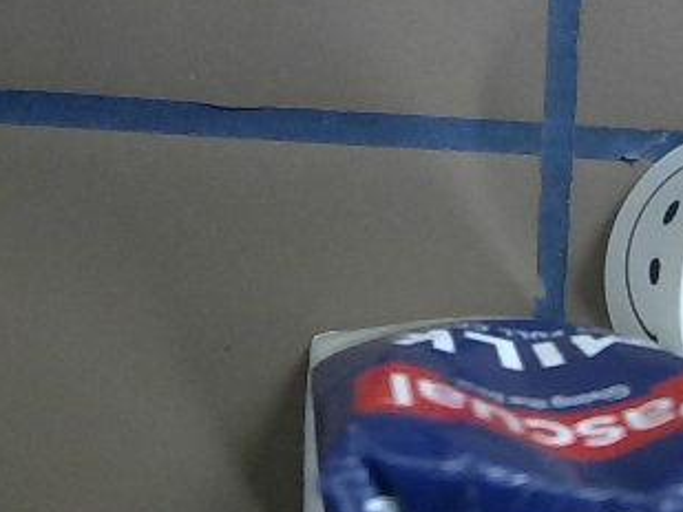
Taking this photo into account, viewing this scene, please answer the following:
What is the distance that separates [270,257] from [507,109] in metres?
0.082

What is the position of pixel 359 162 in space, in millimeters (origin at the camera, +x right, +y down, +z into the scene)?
(5, -27, 301)

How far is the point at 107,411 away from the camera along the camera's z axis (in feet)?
0.996

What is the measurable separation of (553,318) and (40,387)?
0.488ft

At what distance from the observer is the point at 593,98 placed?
0.300 metres

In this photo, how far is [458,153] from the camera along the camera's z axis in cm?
30.1

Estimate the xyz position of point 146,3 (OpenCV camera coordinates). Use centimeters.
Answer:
(-5.5, -7.2, 29.9)

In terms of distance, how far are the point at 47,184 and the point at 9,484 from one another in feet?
0.281

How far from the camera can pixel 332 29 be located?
29.9 centimetres

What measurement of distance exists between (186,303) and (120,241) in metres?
0.026

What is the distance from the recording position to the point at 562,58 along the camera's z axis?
0.300 m

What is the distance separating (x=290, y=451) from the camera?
0.304m

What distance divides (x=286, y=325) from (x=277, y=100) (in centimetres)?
6.5

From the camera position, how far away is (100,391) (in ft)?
0.995

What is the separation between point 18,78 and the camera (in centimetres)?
30.0

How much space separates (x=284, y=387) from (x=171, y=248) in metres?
0.052

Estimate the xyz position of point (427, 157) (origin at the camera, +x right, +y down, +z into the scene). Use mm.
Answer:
(25, -29, 301)

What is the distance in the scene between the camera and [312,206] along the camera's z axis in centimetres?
30.1
